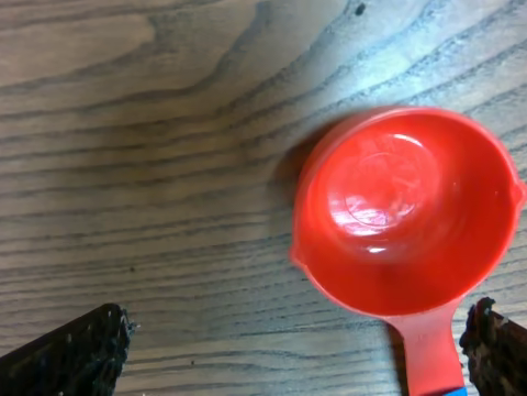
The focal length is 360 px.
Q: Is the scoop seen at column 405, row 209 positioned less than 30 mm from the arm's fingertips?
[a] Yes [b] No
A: [b]
